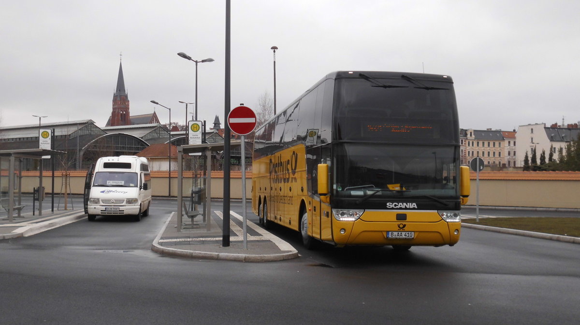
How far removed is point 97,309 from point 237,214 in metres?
20.2

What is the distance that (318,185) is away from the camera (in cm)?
1002

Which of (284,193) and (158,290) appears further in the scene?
(284,193)

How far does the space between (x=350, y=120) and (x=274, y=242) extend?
14.1 feet

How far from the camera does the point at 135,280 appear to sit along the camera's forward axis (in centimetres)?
838

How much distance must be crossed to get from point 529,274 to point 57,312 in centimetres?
748

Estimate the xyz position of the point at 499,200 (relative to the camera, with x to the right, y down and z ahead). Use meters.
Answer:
(13.42, 2.42, 35.97)

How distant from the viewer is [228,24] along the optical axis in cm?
1257

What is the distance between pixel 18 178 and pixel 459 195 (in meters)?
18.3

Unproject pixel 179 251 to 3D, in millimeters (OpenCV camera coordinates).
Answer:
(-2258, 1820, 11406)

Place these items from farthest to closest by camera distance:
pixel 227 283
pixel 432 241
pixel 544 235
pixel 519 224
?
pixel 519 224 → pixel 544 235 → pixel 432 241 → pixel 227 283

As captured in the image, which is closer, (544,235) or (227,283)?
(227,283)

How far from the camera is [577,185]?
34.7 metres

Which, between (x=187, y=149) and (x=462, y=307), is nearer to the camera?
(x=462, y=307)

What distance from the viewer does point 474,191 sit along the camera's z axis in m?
36.0

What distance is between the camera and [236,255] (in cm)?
1083

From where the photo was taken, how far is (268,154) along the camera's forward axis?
59.2 feet

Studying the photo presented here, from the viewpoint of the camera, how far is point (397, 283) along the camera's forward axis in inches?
334

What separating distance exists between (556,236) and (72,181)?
45.3 m

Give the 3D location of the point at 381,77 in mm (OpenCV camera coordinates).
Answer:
(1702, -1598, 10469)

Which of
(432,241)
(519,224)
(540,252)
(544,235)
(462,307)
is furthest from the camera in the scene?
(519,224)

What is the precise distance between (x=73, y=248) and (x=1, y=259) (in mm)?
2248

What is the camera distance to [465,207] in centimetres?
3538
